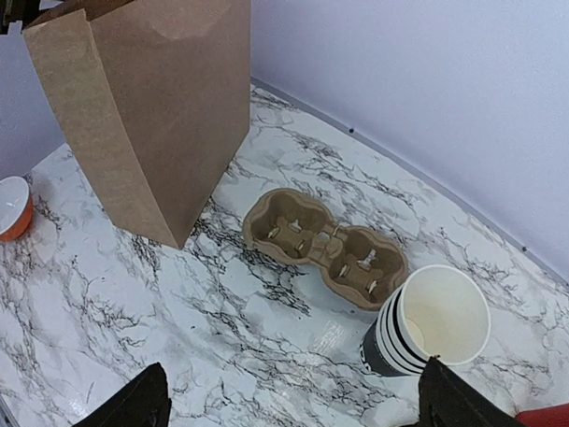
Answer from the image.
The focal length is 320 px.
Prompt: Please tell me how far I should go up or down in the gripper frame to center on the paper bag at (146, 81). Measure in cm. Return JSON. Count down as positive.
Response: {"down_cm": -9.0}

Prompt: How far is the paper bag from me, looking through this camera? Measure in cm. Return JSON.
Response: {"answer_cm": 24.1}

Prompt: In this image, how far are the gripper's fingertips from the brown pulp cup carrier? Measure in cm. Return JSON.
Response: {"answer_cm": 36.2}

